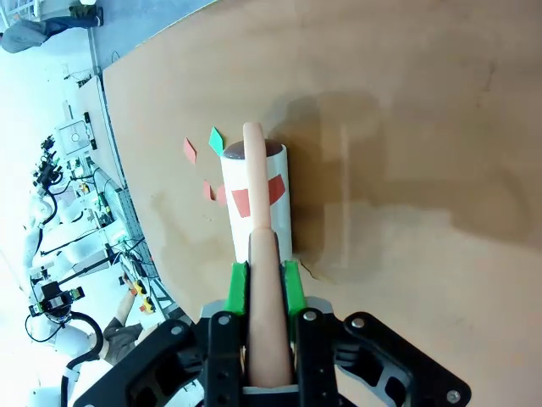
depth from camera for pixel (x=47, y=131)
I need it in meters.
3.666 meters
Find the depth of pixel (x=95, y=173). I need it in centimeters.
206.5 centimeters
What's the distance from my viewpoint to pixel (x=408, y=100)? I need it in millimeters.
137 millimeters
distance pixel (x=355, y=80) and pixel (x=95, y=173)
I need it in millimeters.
2373 millimeters
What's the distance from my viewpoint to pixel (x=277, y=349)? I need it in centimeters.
10.4 centimeters
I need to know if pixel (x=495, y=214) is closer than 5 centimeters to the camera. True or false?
false
